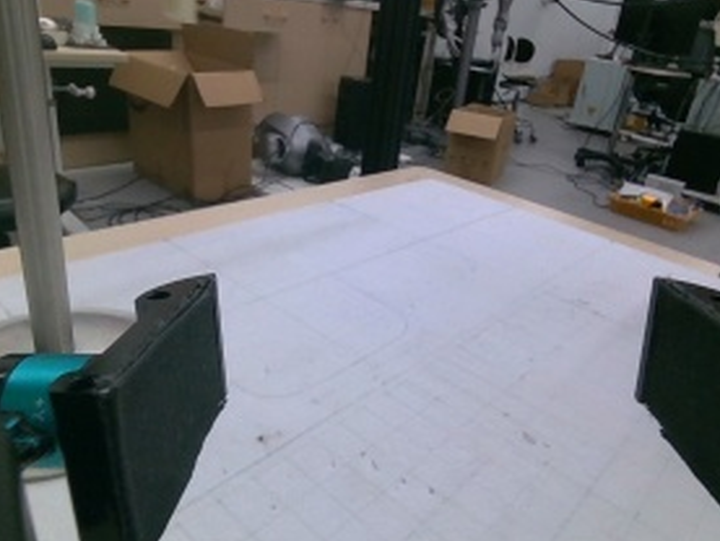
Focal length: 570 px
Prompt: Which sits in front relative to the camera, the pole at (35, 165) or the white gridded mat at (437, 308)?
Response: The pole.

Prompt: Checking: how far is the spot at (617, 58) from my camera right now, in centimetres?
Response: 383.2 centimetres.

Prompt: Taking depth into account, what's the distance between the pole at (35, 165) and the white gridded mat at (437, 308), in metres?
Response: 0.284 metres.

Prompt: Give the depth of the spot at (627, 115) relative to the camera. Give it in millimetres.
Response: 3845 millimetres.

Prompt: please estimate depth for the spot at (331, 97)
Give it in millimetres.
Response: 3366 millimetres.

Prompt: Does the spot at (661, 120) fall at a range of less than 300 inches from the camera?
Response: Yes.

